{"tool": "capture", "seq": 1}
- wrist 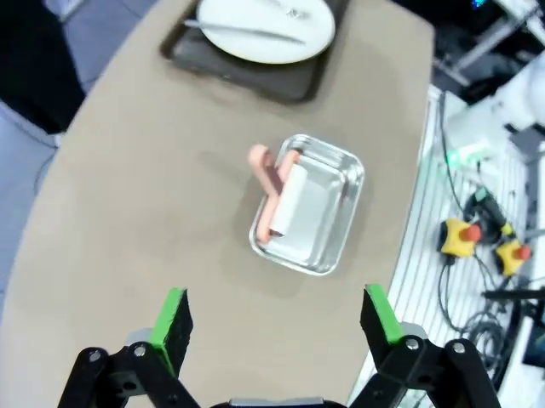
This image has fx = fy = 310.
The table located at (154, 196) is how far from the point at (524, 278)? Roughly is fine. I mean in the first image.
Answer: The distance separating the point at (524, 278) and the table located at (154, 196) is roughly 98 centimeters.
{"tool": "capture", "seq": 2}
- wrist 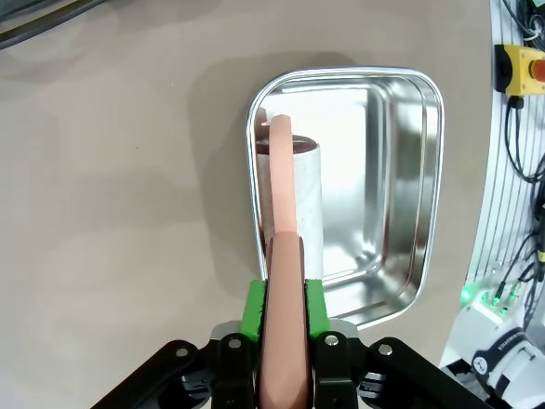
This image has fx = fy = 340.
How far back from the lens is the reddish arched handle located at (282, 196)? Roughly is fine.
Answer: The camera sees the reddish arched handle located at (282, 196) at a depth of 16 centimeters.
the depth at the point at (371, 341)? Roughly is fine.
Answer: The point at (371, 341) is at a depth of 33 centimeters.
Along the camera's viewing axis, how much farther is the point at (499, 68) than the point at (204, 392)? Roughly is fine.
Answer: The depth gap between the point at (204, 392) and the farther point at (499, 68) is 32 centimeters.
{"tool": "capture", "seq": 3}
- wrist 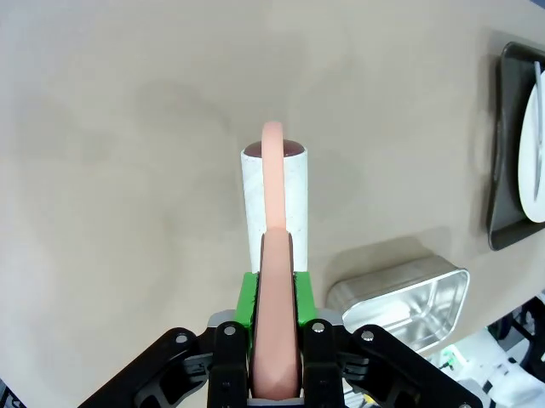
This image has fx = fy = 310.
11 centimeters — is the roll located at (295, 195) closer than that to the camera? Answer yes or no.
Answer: No.
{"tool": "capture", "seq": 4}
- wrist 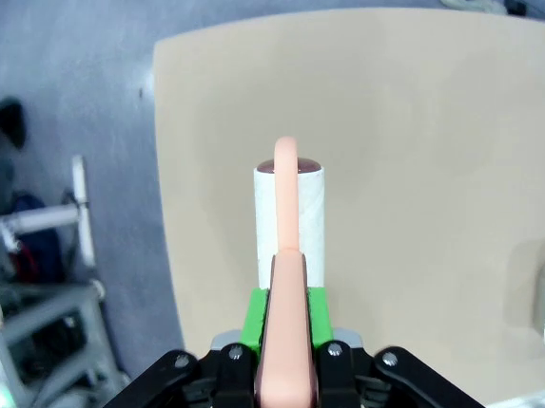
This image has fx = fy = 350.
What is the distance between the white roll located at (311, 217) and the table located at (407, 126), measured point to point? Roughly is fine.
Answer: The distance of the white roll located at (311, 217) from the table located at (407, 126) is about 27 centimeters.
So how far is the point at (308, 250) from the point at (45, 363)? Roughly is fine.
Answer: Straight-line distance, the point at (308, 250) to the point at (45, 363): 169 centimeters.
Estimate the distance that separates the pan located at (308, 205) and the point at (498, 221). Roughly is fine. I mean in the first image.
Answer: Measured in 3D, the distance from the pan located at (308, 205) to the point at (498, 221) is 57 centimeters.
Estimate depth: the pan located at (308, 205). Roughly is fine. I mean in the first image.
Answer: Seen from the camera, the pan located at (308, 205) lies at a depth of 47 centimeters.
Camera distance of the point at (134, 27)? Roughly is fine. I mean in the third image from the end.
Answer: The point at (134, 27) lies at roughly 18 centimeters from the camera.
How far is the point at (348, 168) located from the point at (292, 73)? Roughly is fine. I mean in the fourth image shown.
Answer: A straight line from the point at (348, 168) to the point at (292, 73) would be 14 centimeters long.
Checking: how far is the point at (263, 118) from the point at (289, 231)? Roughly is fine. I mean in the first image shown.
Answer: The estimated distance from the point at (289, 231) to the point at (263, 118) is 19 centimeters.
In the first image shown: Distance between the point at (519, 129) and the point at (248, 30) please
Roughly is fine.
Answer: As the crow flies, the point at (519, 129) to the point at (248, 30) is 63 centimeters.
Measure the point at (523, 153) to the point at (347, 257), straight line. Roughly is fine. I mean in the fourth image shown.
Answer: As the crow flies, the point at (523, 153) to the point at (347, 257) is 28 centimeters.
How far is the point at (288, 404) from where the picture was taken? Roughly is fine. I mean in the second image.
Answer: The distance between the lens and the point at (288, 404) is 9 centimeters.
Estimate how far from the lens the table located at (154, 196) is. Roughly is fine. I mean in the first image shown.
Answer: The table located at (154, 196) is at a depth of 44 centimeters.
